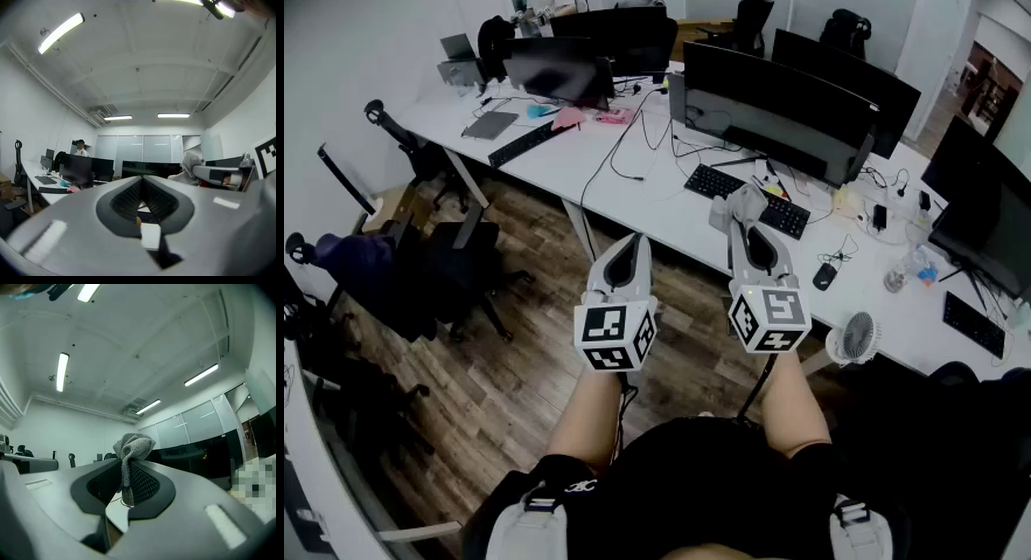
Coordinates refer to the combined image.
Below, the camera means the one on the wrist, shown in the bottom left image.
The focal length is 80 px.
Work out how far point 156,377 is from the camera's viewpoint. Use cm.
261.6 cm

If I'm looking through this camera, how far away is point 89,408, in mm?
2685 mm

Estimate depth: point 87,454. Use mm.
2504 mm

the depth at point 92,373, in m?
1.987 m

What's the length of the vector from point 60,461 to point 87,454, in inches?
38.8 in

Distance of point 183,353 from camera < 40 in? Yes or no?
No

